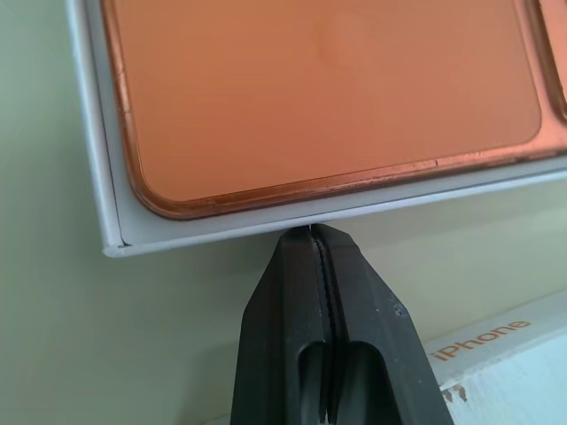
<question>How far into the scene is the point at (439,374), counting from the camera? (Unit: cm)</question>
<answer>~9.8 centimeters</answer>
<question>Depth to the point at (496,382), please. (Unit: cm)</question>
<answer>~10.1 centimeters</answer>
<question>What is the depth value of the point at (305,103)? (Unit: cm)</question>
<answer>~8.5 centimeters</answer>
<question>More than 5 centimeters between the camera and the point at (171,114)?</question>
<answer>yes</answer>
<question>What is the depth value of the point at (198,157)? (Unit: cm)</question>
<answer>~8.2 centimeters</answer>
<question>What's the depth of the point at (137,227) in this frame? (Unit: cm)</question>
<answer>~8.1 centimeters</answer>
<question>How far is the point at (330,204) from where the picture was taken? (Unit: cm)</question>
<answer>~8.6 centimeters</answer>
